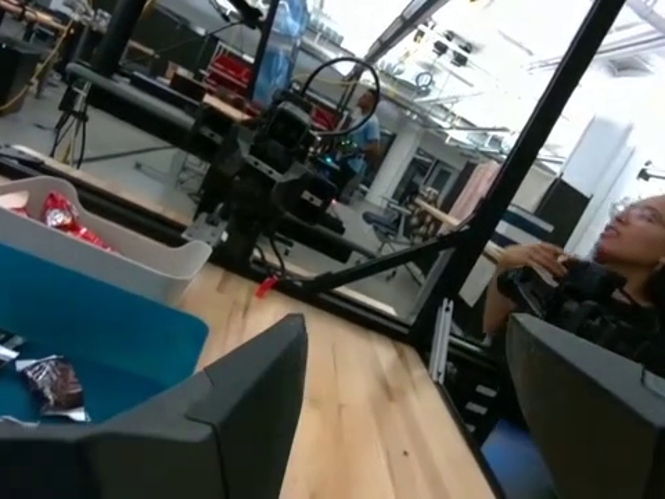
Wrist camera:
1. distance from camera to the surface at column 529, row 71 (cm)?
431.0 cm
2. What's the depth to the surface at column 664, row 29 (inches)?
122.0 in
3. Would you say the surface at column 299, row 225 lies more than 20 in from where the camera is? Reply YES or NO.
YES
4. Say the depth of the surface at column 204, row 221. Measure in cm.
73.9 cm
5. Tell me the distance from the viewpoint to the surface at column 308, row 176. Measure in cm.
56.5 cm
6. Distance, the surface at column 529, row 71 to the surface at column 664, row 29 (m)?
1.311 m
